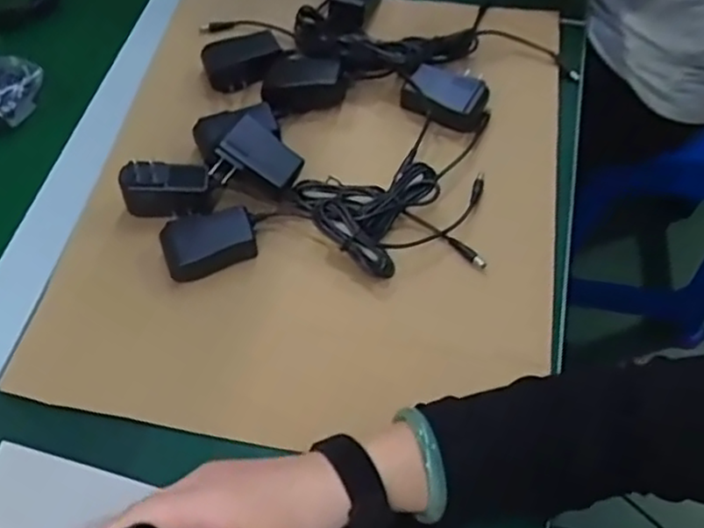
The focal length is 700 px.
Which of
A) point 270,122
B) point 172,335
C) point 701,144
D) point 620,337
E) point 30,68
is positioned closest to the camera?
point 172,335

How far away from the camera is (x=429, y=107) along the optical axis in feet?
2.07

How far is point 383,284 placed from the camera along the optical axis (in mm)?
553

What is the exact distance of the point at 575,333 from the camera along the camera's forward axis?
128.4 cm

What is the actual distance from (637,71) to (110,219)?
0.67 meters

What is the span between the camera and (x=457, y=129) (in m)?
0.63

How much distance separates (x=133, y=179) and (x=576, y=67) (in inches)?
16.81

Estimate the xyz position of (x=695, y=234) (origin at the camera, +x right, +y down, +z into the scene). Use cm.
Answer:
(66.4, -5.7, 140.7)

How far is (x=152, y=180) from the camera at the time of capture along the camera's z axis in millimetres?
555

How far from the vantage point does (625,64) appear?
0.90m

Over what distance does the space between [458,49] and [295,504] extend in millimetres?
462

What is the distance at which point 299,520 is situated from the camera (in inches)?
14.95

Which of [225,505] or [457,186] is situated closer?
[225,505]

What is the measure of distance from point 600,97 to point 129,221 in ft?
2.26

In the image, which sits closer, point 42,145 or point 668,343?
point 42,145

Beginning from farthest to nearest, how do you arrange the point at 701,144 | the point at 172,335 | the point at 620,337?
the point at 620,337 → the point at 701,144 → the point at 172,335

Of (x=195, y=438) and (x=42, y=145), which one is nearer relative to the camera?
(x=195, y=438)

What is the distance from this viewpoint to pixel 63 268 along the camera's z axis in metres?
0.55

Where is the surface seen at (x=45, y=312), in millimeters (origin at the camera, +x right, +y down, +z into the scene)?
(-239, 38, 536)

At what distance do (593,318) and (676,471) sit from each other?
2.907 feet

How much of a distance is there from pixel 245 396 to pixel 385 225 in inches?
6.94

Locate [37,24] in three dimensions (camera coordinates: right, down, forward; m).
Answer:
(-0.349, -0.266, 0.762)

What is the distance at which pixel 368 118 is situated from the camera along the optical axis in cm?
64.6
